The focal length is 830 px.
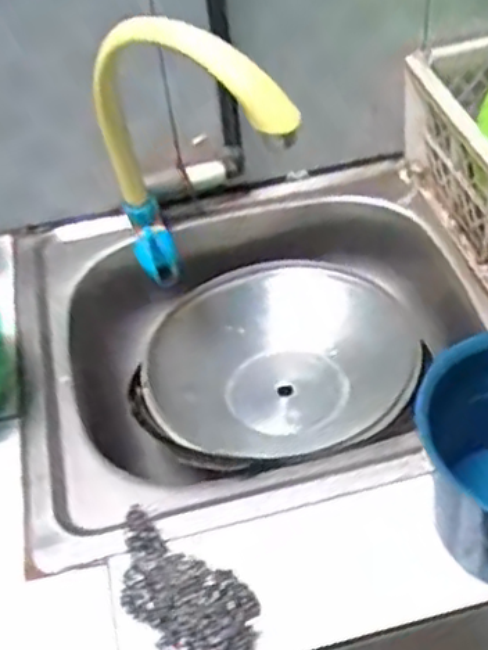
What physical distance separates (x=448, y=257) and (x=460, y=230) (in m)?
0.042

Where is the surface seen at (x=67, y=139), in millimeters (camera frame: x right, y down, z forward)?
(-156, -165, 758)

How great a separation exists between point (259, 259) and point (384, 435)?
0.926 ft

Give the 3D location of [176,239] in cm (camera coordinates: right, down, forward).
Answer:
(-6.7, -8.5, 84.1)

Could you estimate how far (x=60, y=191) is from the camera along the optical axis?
31.66 inches

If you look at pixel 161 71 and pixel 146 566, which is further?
pixel 161 71

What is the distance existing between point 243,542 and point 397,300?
339mm

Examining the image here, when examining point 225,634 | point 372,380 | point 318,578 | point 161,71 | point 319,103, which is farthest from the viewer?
point 319,103

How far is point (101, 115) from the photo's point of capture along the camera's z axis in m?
0.714

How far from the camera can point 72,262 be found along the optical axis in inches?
32.15

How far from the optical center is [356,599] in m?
0.582

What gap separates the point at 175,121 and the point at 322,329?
24.4 centimetres

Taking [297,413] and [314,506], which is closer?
[314,506]

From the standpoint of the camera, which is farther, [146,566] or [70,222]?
[70,222]

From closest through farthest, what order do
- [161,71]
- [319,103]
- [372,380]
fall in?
[161,71] < [372,380] < [319,103]

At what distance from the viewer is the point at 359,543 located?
1.934 feet

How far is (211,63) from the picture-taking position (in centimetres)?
56.9

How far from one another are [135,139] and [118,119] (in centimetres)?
5.0

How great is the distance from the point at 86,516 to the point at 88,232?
1.127 ft

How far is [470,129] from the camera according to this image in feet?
2.426

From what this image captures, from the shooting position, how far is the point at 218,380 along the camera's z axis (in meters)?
0.820

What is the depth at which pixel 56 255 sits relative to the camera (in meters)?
0.810

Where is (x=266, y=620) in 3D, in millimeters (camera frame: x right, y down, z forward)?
(15, 199, 551)
